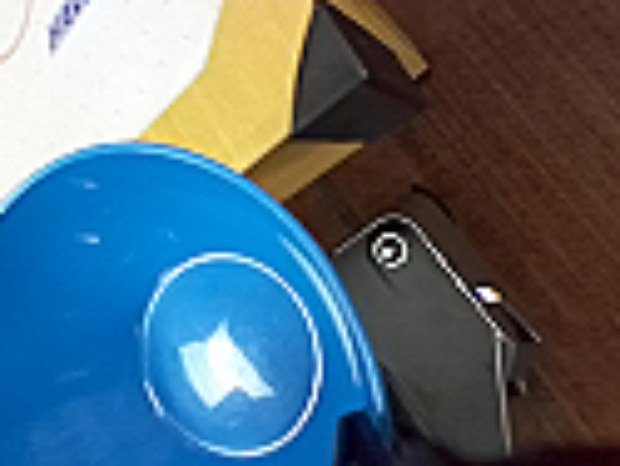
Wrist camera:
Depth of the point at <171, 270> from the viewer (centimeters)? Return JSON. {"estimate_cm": 19.7}
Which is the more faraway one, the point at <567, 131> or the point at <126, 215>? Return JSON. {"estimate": "point at <567, 131>"}
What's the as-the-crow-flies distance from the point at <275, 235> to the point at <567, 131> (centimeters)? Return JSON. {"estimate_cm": 86.0}
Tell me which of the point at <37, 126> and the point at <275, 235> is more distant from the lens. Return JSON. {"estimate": "point at <37, 126>"}
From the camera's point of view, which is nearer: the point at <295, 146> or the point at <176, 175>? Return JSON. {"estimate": "point at <176, 175>"}
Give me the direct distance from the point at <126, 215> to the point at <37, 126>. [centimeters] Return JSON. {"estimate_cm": 23.3}
